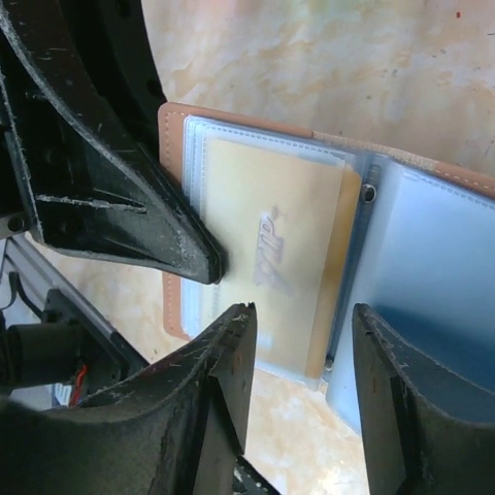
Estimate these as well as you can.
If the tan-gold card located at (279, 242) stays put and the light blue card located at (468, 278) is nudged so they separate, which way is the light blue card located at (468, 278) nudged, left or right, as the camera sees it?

right

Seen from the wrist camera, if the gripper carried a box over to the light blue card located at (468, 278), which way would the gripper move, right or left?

right

